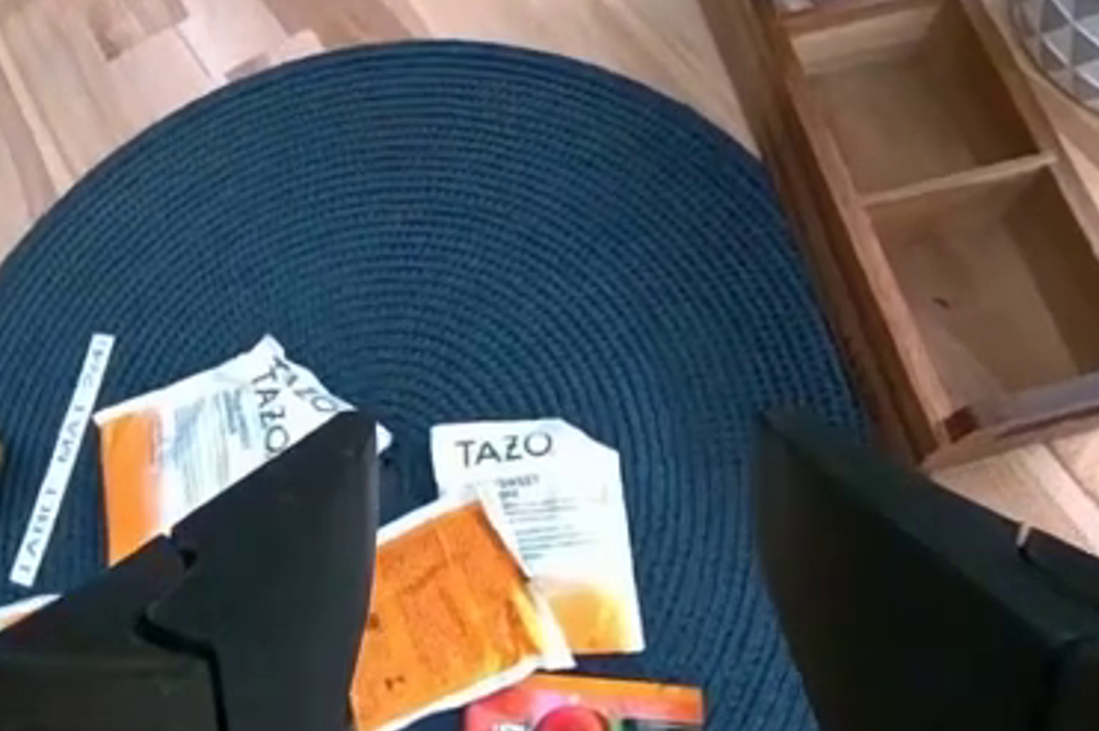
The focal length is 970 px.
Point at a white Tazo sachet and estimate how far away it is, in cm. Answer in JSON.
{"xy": [196, 430], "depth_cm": 34.9}
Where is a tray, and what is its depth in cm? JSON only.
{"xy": [987, 309], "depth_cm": 33.6}
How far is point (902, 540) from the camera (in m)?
0.07
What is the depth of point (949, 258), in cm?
34.4
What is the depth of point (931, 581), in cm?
7.1
